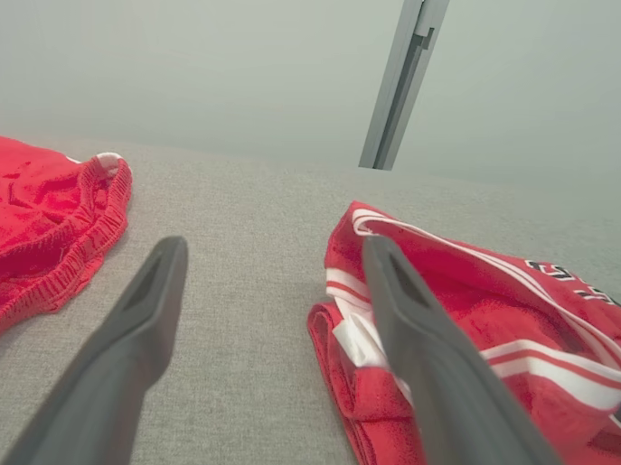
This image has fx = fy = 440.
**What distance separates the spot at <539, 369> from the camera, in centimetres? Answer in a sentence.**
The spot at <539, 369> is at a depth of 19.0cm.

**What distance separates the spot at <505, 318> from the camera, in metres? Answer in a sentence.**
The spot at <505, 318> lies at roughly 0.233m from the camera.

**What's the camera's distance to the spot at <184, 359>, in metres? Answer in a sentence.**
Along the camera's viewing axis, the spot at <184, 359> is 0.234m out.

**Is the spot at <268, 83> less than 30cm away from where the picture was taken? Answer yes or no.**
No

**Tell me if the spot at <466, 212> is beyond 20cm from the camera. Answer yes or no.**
Yes

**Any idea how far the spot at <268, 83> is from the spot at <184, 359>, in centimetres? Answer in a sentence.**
The 3D distance between the spot at <268, 83> and the spot at <184, 359> comes to 56.2cm.

